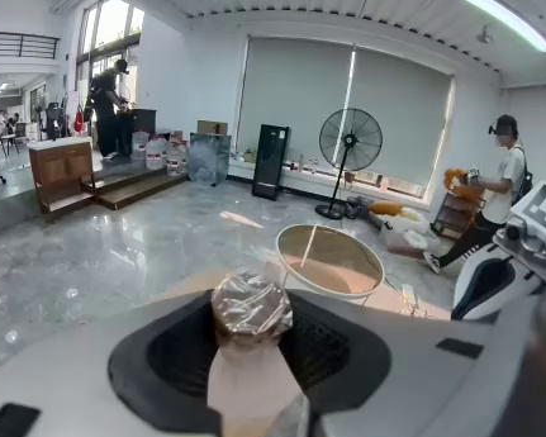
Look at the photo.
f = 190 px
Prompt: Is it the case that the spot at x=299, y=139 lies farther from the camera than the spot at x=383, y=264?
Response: yes

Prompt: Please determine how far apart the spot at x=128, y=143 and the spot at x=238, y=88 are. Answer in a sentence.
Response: The 3D distance between the spot at x=128, y=143 and the spot at x=238, y=88 comes to 2.22 m.

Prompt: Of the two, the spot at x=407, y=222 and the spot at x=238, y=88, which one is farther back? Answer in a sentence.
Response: Ranking the spot at x=407, y=222 and the spot at x=238, y=88 by depth, the farther comes out as the spot at x=238, y=88.

